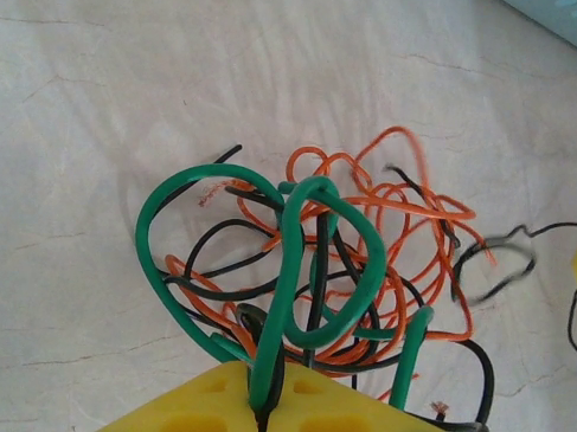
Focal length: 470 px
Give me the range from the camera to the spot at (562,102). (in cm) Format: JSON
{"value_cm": 25.9}

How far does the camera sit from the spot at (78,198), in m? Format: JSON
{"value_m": 0.122}

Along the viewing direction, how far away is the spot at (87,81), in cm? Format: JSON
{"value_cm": 12.2}

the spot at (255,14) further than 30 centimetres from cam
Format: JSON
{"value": false}

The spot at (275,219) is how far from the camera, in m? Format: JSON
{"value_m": 0.157}

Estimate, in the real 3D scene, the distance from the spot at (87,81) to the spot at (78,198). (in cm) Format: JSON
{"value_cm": 3.2}

